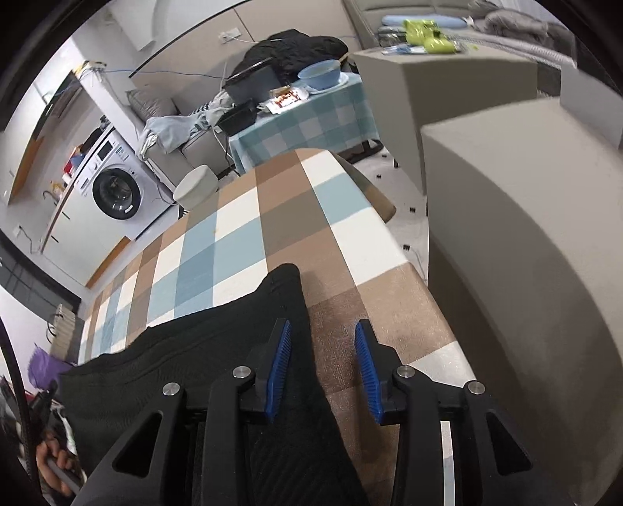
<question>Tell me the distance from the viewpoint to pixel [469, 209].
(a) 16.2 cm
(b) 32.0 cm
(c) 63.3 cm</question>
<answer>a</answer>
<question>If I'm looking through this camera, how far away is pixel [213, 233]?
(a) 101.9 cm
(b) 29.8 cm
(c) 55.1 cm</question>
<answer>b</answer>
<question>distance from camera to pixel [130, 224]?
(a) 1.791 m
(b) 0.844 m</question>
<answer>a</answer>
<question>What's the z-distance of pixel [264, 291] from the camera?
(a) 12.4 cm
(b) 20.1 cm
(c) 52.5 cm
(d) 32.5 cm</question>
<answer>b</answer>
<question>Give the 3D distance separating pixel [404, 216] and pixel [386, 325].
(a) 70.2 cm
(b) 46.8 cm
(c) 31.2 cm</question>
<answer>a</answer>
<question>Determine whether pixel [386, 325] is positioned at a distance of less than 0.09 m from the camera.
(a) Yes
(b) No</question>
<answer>b</answer>
